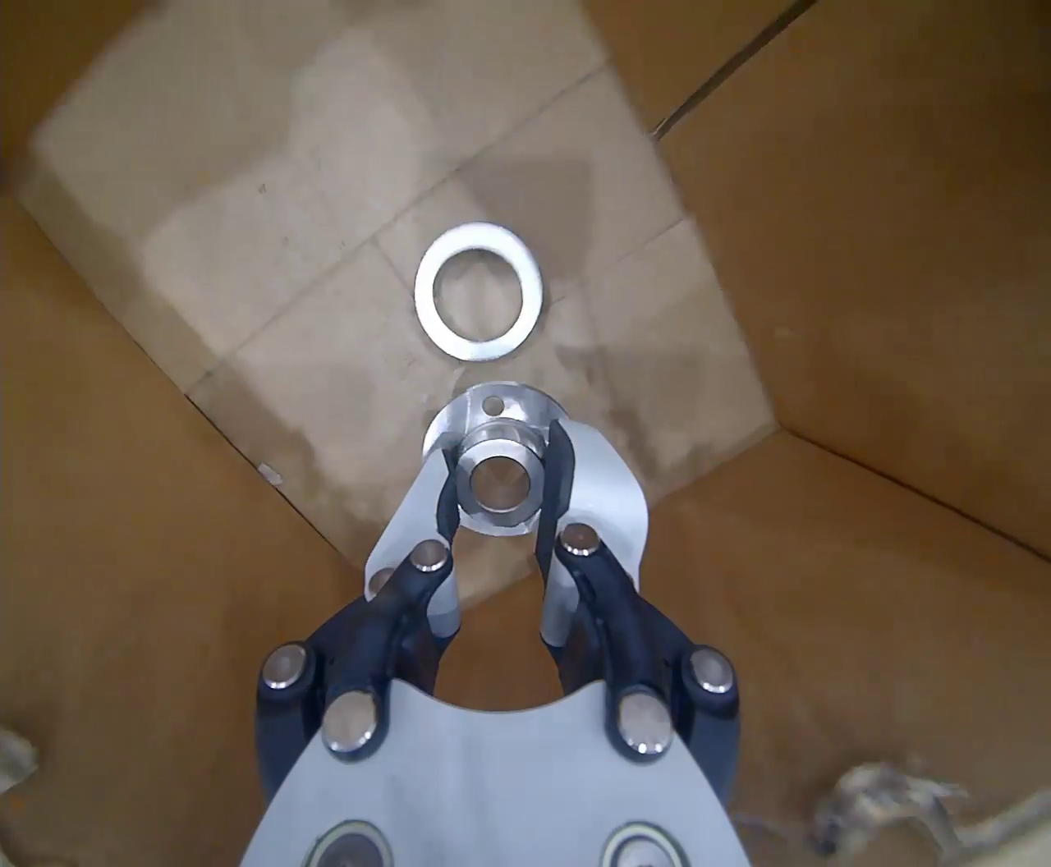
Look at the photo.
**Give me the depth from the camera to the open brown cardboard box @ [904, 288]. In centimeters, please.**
Estimated at 9.0 cm.

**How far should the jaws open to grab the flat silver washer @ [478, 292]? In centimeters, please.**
Close to 5.3 cm.

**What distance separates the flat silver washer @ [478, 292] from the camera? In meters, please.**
It's about 0.170 m away.

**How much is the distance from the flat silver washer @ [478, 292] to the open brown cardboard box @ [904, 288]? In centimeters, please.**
Roughly 13.9 cm.

